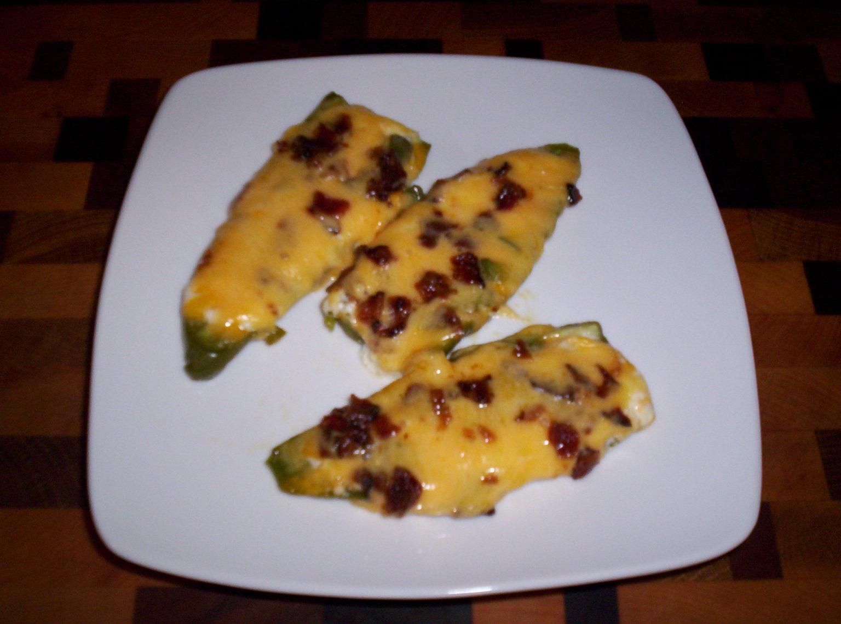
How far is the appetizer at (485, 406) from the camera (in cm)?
20.8
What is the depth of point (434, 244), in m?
0.23
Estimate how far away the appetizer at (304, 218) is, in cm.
23.5
